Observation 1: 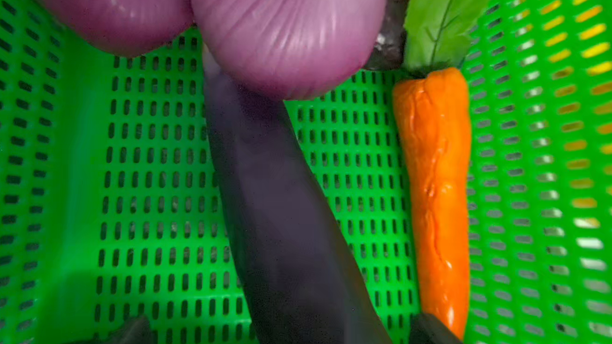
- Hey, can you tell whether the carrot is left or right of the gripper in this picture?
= right
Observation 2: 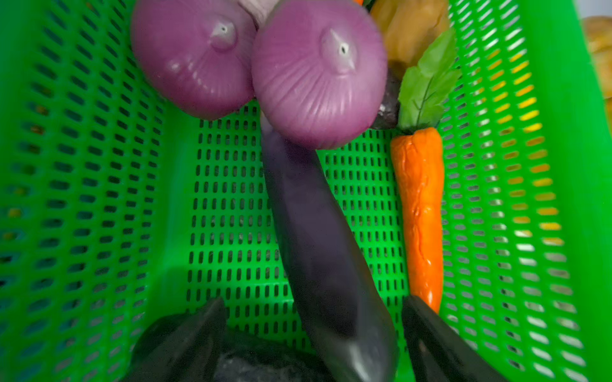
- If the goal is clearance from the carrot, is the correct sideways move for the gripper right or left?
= left
